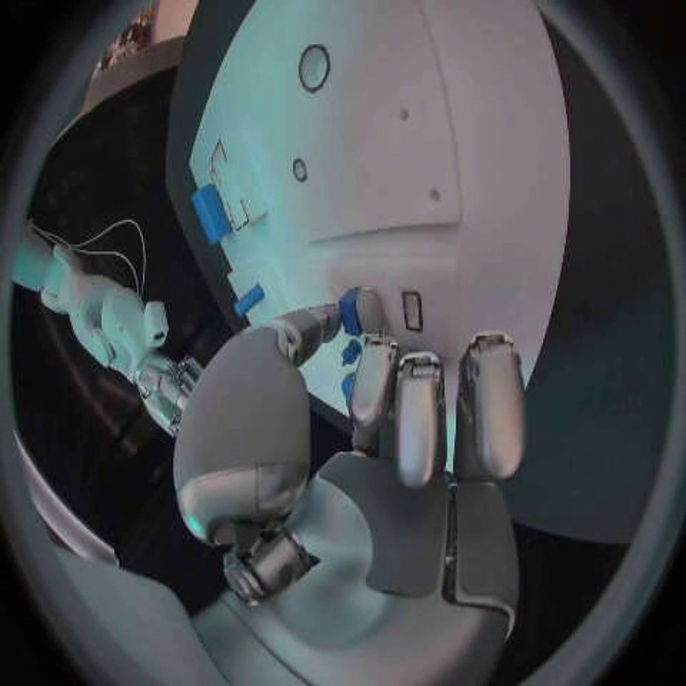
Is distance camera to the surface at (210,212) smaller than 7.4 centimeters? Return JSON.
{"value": false}

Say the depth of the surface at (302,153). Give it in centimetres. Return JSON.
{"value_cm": 9.6}

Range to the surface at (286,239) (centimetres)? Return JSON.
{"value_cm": 15.4}

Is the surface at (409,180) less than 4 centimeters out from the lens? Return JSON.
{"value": false}

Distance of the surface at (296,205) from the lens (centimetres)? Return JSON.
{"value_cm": 12.3}

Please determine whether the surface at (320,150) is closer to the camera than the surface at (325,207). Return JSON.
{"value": true}

